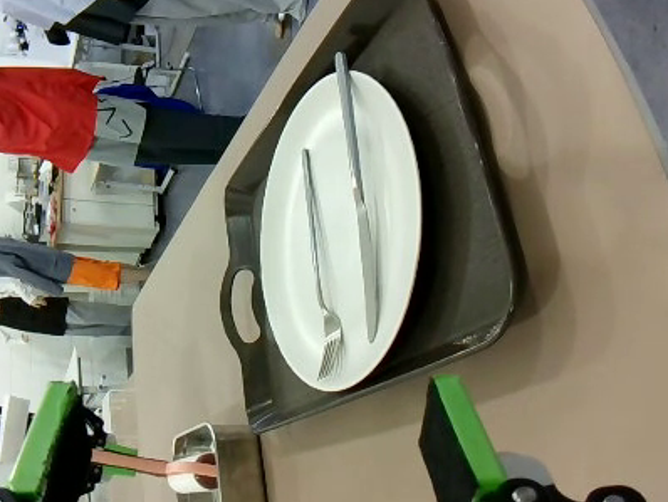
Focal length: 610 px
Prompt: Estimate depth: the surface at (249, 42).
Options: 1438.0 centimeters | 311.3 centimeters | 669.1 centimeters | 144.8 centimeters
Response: 311.3 centimeters

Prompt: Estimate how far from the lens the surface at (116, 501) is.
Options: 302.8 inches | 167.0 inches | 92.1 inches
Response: 92.1 inches

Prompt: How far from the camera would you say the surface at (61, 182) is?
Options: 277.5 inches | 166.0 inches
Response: 166.0 inches

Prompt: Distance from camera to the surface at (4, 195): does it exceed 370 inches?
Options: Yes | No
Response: No

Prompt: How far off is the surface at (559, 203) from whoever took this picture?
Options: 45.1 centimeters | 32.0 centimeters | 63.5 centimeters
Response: 32.0 centimeters

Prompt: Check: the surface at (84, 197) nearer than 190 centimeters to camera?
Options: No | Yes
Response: No

